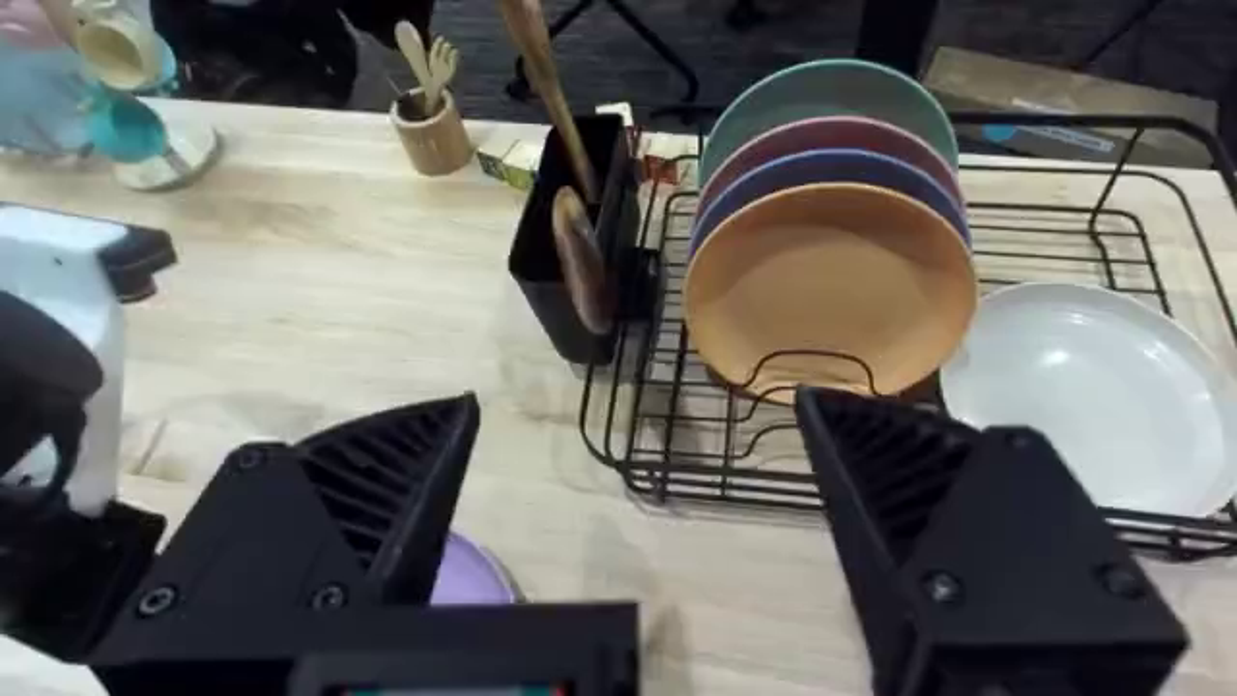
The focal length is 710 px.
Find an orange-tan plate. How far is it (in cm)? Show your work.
Location: (832, 271)
Endpoints: (686, 304), (975, 277)
Size in the image = sqrt((975 - 686)^2 + (304 - 277)^2) = 290 px
Actual size: about 17.3 cm
Distance from the camera = focal length * actual size / size in the image = 710 * 17.3 / 290 = 42.4 cm
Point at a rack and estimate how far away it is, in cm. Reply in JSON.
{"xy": [698, 441], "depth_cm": 49.7}
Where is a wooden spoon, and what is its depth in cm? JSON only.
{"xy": [534, 29], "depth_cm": 47.3}
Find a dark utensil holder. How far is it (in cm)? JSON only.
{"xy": [534, 267], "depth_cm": 46.7}
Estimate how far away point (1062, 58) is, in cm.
209.4
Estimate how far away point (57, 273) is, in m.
0.309
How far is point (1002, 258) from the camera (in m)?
0.554
